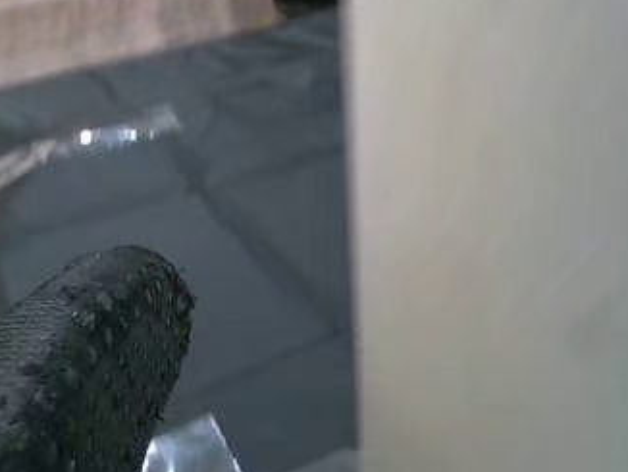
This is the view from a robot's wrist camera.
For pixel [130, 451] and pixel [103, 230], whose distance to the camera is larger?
pixel [103, 230]
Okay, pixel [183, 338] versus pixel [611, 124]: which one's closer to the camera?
pixel [611, 124]
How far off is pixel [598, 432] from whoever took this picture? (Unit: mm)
66mm
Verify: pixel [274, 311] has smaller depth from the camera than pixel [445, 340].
no
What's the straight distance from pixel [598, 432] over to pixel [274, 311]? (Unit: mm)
346mm
